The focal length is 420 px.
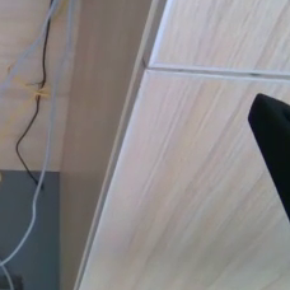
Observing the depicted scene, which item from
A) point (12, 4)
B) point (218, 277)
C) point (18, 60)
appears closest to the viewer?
point (218, 277)

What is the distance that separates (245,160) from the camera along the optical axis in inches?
17.72

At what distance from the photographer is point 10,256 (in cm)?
103.9

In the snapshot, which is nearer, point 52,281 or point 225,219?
point 225,219

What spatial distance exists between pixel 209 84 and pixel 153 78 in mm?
47

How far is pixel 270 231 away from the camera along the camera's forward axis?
562mm

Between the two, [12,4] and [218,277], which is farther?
[12,4]

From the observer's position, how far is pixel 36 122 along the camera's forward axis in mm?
1053

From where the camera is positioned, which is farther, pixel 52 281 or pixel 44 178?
pixel 44 178

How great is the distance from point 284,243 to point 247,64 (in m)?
0.313

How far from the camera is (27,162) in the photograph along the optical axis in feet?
3.827

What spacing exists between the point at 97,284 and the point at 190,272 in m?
0.137

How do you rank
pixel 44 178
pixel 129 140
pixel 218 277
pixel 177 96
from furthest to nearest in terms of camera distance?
pixel 44 178, pixel 218 277, pixel 129 140, pixel 177 96

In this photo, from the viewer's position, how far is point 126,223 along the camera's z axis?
523 millimetres

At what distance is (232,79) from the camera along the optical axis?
364 mm

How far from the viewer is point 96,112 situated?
0.548 meters

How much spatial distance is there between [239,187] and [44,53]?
1.858ft

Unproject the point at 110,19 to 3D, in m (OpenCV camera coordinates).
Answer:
(-0.039, -0.138, 0.480)

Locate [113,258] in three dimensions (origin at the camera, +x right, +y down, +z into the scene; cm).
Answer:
(-4.4, 15.6, 59.6)

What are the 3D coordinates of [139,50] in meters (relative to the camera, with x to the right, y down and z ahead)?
(-0.005, -0.073, 0.341)

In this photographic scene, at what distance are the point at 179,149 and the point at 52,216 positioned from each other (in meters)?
0.779

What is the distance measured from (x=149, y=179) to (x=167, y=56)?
0.160m

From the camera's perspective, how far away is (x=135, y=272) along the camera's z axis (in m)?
0.636
